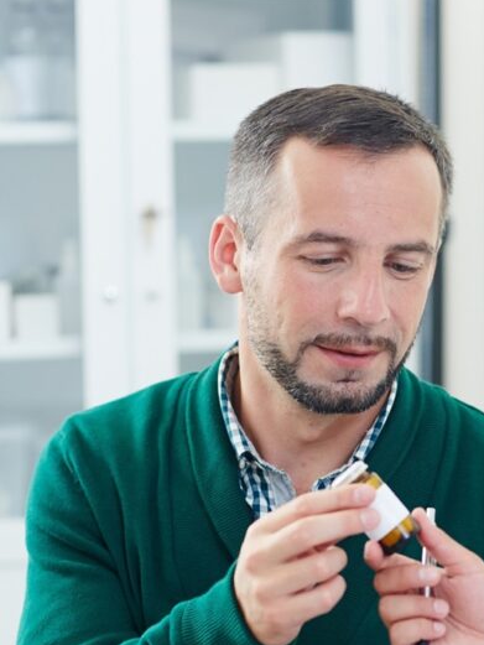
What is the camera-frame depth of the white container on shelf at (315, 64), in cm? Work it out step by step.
Opposite edges: (278, 61), (353, 61)
Real size parallel to the image plane ≈ 15.5 cm
Size in pixels = 353 - 278 = 75 px
Focal length ≈ 1620 px
Depth = focal length · real size / size in pixels = 1620 · 15.5 / 75 = 334.8 cm
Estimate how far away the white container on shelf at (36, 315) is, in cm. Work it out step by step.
Opposite edges: (36, 293), (36, 343)
Real size parallel to the image plane ≈ 10.2 cm
Size in pixels = 343 - 293 = 50 px
Depth = focal length · real size / size in pixels = 1620 · 10.2 / 50 = 330.5 cm
